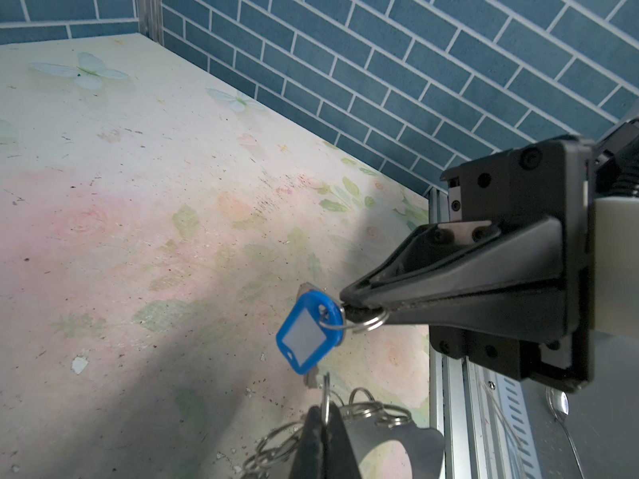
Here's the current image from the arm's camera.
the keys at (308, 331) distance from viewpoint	0.102 m
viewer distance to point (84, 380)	0.194 m
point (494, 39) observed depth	0.489 m
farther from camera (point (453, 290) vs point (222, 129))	point (222, 129)
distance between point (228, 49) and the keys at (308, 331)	0.709 m
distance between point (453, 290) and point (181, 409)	0.216 m
